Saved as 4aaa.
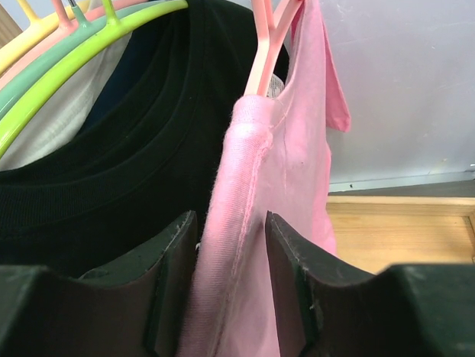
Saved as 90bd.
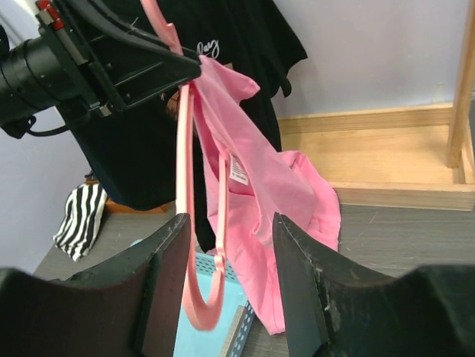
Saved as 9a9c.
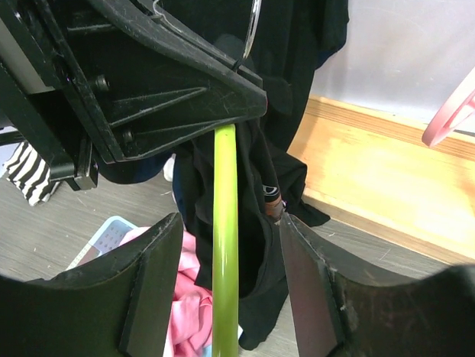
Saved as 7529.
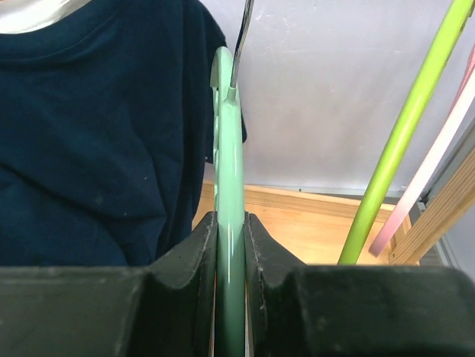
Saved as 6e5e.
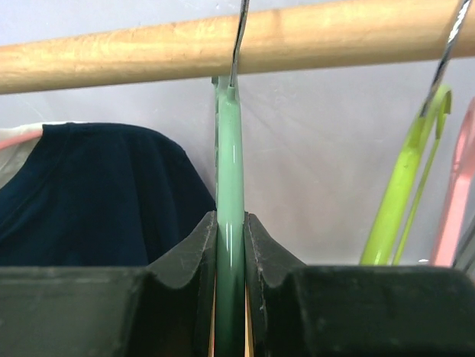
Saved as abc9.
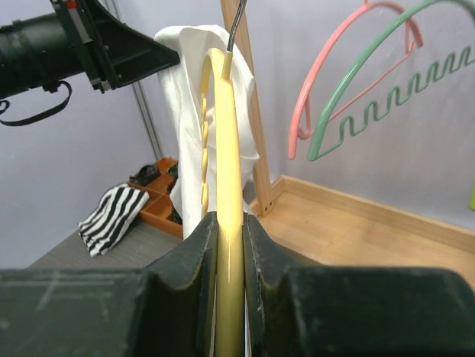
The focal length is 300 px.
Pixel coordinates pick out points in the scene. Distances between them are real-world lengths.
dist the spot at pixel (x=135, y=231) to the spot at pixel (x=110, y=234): 2.7 inches
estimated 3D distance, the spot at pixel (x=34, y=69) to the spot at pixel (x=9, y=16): 23.2 inches
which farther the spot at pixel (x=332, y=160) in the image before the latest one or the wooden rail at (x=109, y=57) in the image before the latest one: The spot at pixel (x=332, y=160) in the image before the latest one
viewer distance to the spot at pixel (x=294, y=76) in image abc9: 29.1 inches
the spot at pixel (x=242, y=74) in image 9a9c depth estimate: 6.0 inches
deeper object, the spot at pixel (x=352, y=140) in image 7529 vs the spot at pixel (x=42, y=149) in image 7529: The spot at pixel (x=352, y=140) in image 7529
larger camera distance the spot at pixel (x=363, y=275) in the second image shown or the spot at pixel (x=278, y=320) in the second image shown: The spot at pixel (x=278, y=320) in the second image shown
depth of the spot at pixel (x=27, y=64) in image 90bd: 10.0 inches
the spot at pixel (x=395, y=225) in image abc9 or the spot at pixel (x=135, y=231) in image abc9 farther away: The spot at pixel (x=135, y=231) in image abc9
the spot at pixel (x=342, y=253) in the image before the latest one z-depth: 24.8 inches
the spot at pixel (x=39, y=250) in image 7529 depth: 12.8 inches
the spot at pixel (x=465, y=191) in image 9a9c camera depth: 21.6 inches
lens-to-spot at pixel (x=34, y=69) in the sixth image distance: 10.8 inches
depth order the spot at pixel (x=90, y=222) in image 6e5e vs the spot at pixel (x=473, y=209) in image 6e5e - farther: The spot at pixel (x=473, y=209) in image 6e5e
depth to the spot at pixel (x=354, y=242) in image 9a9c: 21.0 inches
